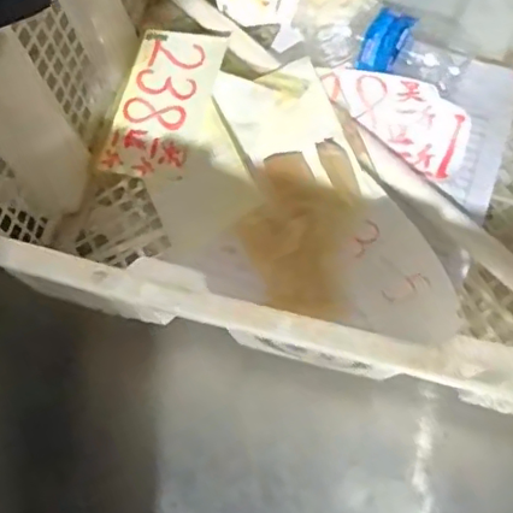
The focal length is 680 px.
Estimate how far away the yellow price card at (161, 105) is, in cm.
54.6
